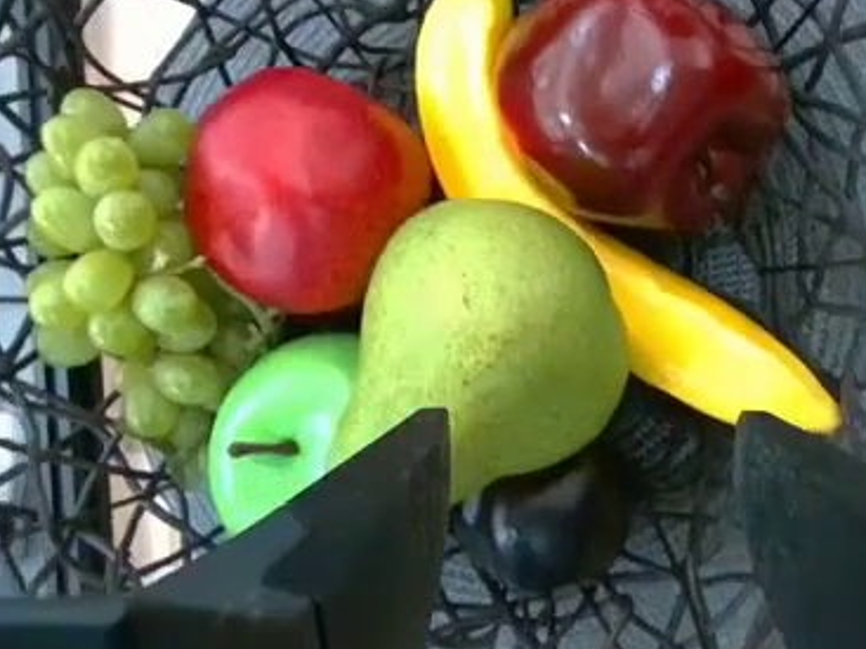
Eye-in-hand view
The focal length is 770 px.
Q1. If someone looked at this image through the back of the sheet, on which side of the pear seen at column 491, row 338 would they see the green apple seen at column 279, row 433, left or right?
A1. Right.

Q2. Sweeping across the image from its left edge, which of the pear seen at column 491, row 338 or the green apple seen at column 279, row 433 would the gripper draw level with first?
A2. The green apple.

